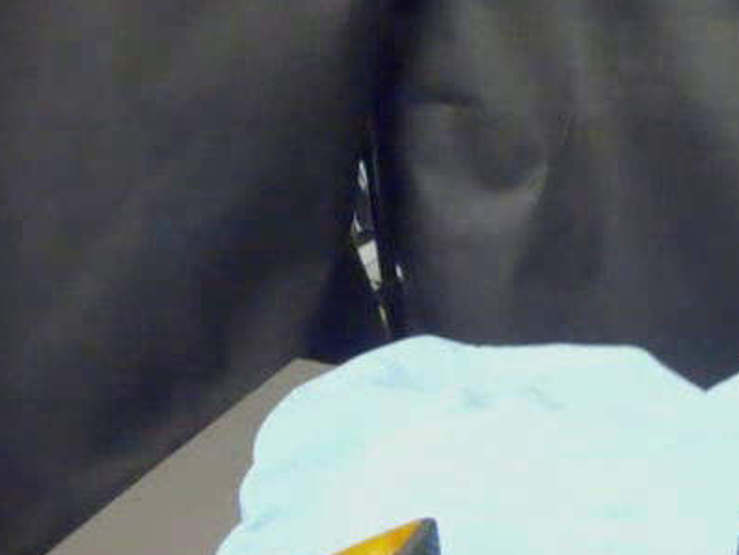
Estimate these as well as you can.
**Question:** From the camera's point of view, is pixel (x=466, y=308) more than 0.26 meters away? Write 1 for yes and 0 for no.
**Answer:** 1

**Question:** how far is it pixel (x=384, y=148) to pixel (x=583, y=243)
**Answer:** Approximately 19.0 centimeters.

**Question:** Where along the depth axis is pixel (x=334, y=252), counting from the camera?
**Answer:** Approximately 43.6 centimeters.

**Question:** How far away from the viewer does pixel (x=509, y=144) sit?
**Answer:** Approximately 46.3 centimeters.

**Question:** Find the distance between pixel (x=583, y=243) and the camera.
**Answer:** Approximately 48.2 centimeters.

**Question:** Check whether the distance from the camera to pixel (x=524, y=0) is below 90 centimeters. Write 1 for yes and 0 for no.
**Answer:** 1

